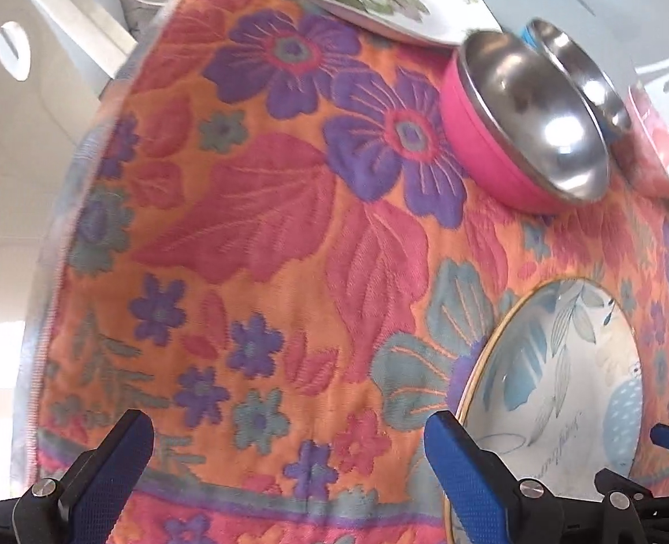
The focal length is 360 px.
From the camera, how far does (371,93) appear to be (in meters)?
0.20

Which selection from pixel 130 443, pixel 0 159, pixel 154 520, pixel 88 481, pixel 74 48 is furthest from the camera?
pixel 74 48

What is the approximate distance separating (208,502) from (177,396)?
0.05 meters

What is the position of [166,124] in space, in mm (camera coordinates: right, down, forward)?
(-84, -80, 160)

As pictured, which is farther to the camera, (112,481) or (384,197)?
(384,197)

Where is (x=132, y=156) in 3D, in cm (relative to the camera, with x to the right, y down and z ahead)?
(-9.8, -6.1, 15.2)

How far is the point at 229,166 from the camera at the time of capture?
0.16 metres

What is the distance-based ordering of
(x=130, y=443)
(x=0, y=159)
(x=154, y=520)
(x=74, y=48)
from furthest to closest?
(x=74, y=48) → (x=0, y=159) → (x=154, y=520) → (x=130, y=443)

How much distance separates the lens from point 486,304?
0.19 meters

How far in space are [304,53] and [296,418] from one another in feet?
0.68

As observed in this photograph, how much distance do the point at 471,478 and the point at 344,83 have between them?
207 mm

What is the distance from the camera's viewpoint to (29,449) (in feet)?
0.36

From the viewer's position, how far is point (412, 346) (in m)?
0.17

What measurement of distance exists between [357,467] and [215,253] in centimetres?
12.2

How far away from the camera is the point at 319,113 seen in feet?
0.60

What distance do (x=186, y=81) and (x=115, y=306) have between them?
0.422 feet

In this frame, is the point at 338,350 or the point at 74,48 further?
the point at 74,48

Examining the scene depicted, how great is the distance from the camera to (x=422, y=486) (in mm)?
160

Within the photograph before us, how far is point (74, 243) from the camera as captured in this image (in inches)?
5.36

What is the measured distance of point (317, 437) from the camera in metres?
0.15

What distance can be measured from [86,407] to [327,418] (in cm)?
11.3

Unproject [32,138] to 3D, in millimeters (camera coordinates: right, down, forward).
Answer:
(-210, -107, 175)

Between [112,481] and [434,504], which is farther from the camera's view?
[434,504]
